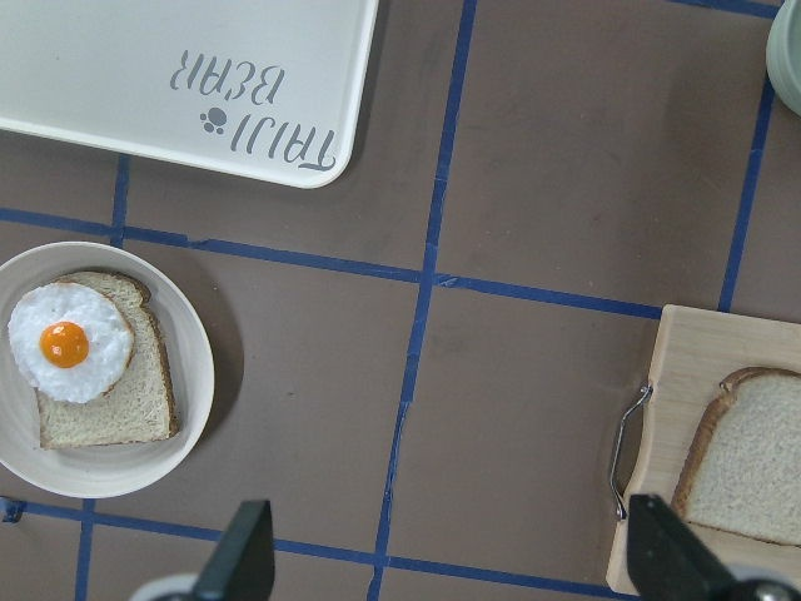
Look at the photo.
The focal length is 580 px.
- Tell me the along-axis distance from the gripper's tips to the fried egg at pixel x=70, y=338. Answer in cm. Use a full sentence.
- Projected onto the approach axis, the distance from the fingertips to the fried egg at pixel x=70, y=338 comes to 27.4cm.
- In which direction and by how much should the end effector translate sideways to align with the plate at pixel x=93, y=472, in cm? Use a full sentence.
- Lining my fingers up with the plate at pixel x=93, y=472 takes a sideways move of 25.9cm left.
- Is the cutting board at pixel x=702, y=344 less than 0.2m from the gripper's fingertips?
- No.
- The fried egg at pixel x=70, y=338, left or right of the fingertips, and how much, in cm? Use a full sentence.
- The arm's lateral step to align the jaws with the fried egg at pixel x=70, y=338 is 26.1cm left.
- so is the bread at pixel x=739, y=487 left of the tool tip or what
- No.
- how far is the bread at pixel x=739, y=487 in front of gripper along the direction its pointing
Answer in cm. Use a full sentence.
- Only counting the approach direction, the bread at pixel x=739, y=487 is forward of the fingertip plane by 28.2cm.
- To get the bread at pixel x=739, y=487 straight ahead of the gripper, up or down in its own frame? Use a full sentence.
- To aim directly at the bread at pixel x=739, y=487, the end effector must shift, in its own frame, down.
